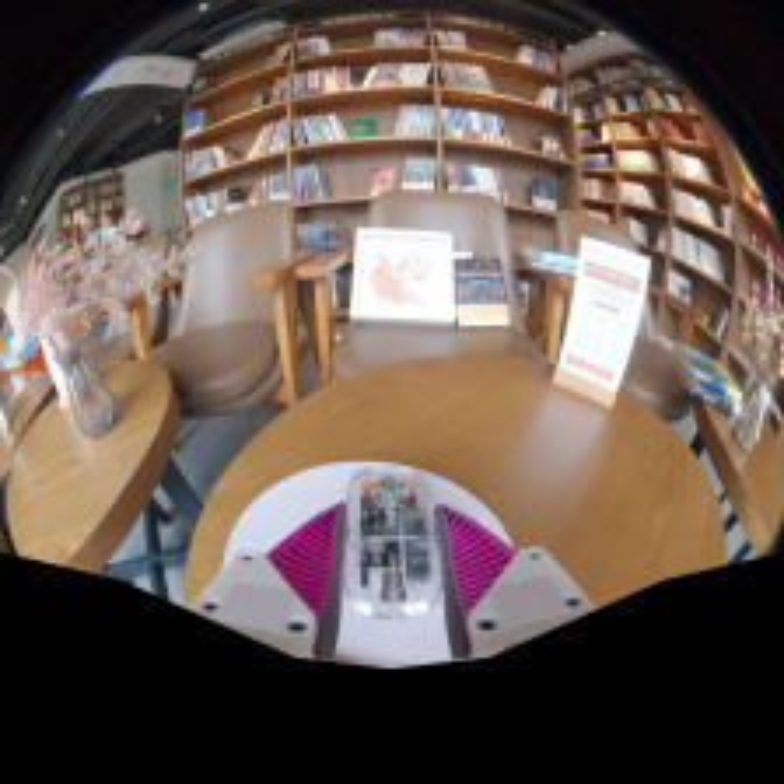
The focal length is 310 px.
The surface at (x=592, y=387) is 15 millimetres above the table.
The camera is 227 millimetres above the table.
